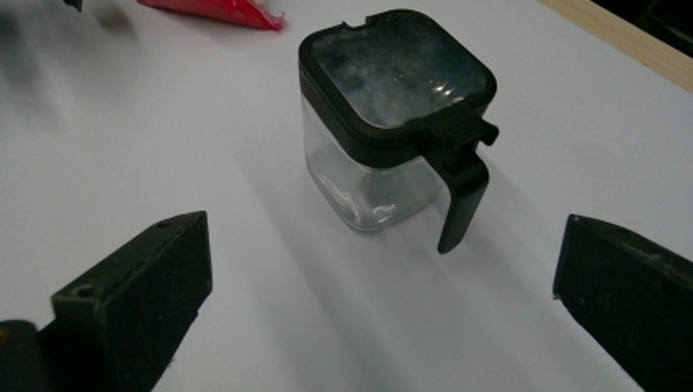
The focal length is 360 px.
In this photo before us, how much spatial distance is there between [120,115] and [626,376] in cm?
34.3

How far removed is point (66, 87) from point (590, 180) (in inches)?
15.07

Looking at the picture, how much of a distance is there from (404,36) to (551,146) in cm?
15.0

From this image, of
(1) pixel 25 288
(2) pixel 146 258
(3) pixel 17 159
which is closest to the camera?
(2) pixel 146 258

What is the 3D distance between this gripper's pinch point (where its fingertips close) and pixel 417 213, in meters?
0.113

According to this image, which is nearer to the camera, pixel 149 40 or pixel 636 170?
pixel 636 170

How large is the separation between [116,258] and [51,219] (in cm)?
18.9

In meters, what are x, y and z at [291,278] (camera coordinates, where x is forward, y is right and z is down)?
(0.195, -0.030, 0.045)

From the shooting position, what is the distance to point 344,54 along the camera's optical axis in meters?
0.163

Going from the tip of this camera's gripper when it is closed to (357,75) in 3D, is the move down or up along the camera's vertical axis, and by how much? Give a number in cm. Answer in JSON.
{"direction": "up", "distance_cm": 6.0}

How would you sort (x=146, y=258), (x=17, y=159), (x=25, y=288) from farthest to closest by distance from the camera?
(x=17, y=159)
(x=25, y=288)
(x=146, y=258)

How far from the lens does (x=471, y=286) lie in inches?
7.71

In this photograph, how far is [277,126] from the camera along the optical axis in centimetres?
25.2

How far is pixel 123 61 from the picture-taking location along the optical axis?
28.3cm

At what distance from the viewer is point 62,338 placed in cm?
5.6

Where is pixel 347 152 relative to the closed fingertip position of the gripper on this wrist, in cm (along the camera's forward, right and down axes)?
(4.6, -0.8, -2.6)

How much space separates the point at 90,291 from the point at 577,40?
404 mm

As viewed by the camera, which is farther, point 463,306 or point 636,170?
point 636,170

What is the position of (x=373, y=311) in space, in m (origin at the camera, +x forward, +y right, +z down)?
(0.187, 0.014, 0.061)

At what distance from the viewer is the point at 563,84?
290mm

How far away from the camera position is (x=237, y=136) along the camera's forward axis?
245 millimetres

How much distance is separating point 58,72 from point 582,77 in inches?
16.61

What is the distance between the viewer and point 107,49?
0.289 m

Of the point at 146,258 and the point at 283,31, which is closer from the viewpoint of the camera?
the point at 146,258

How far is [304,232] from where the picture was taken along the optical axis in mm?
209

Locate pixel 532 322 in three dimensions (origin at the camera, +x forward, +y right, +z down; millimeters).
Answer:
(187, 98, 67)

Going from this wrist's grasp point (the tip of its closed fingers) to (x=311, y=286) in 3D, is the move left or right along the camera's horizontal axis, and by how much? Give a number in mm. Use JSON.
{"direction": "left", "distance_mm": 28}
